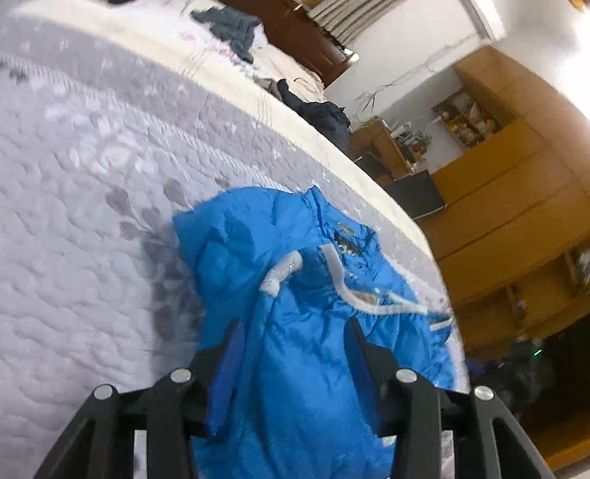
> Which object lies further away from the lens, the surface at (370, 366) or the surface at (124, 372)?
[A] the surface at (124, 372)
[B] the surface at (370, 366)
A
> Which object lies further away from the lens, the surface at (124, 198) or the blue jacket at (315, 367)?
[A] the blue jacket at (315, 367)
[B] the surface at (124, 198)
B
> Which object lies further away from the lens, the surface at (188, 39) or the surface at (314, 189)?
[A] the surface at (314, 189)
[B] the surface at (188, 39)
B
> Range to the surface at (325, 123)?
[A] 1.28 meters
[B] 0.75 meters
B
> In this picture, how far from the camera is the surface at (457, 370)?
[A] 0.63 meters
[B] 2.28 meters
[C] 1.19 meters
A
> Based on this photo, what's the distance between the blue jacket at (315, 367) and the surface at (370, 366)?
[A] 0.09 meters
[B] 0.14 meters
A
